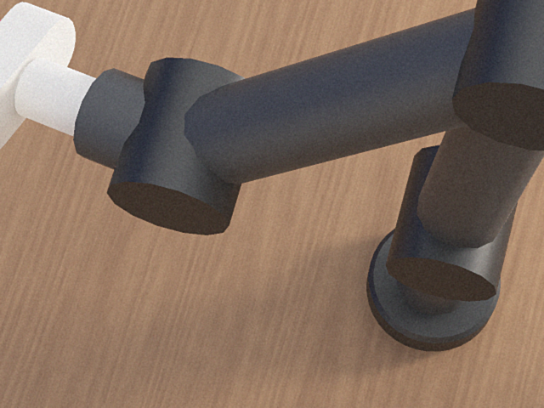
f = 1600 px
What distance separates the spot at pixel <485, 101> from the camera?
A. 3.75 meters
B. 2.32 meters
C. 0.89 meters
D. 1.44 meters
C

Looking from the camera, how much further away is the spot at pixel <368, 188> than the spot at pixel <263, 114>?
A. 0.41 meters
B. 0.86 meters
C. 1.80 meters
A

Find the distance between the spot at pixel <534, 276> and the camera.
A. 1.38 meters
B. 2.09 meters
A

In this image, is the spot at pixel <483, 307> over 3 meters away from the camera?
A. Yes
B. No
B

Estimate the distance between the camera and the spot at pixel <441, 345>.
A. 1.34 meters
B. 2.16 meters
C. 0.83 meters
D. 0.51 meters
A

Camera distance of the spot at pixel <521, 303>?
A. 0.98 meters
B. 1.93 meters
C. 2.72 meters
D. 1.37 meters
D

